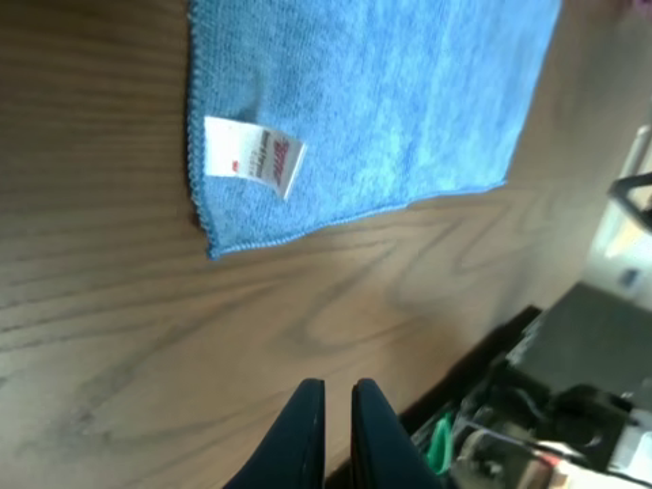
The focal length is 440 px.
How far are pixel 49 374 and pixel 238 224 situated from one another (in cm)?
8.2

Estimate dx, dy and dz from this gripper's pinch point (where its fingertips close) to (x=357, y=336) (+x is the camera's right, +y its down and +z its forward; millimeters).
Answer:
(20, 27, 200)

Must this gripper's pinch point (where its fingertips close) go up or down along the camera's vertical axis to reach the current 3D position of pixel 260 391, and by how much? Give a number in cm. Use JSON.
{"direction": "down", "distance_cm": 4.5}

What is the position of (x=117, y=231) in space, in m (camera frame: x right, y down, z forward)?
(-0.068, -0.004, 0.145)

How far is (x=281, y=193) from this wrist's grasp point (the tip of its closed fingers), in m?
0.079

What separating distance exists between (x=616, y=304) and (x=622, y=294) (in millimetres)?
127

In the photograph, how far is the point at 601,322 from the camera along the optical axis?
320.7cm

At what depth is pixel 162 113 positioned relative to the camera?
5.51 inches

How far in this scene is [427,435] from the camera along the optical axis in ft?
1.429

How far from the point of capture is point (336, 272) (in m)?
0.246

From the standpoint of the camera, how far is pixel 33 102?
4.51 inches

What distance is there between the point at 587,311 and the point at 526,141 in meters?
3.484

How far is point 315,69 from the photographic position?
17.6 cm

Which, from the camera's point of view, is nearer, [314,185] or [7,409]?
[7,409]

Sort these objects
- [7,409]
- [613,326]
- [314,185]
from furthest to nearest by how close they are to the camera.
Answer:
[613,326]
[314,185]
[7,409]

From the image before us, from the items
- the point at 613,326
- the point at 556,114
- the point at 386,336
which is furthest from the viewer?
the point at 613,326

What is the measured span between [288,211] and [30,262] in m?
0.098

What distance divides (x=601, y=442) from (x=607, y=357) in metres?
3.084

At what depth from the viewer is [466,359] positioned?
0.523 meters

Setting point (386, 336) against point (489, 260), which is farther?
point (489, 260)

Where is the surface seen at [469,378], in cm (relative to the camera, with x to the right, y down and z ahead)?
(16.5, 15.4, 50.3)

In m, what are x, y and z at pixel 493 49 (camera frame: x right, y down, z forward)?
(0.108, -0.125, 0.280)

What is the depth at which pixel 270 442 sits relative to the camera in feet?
0.215

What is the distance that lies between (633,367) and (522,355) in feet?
9.727

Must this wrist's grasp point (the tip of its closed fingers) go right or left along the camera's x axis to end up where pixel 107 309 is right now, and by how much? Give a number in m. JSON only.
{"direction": "left", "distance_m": 0.076}

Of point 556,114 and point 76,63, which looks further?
point 556,114

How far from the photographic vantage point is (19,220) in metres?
0.123
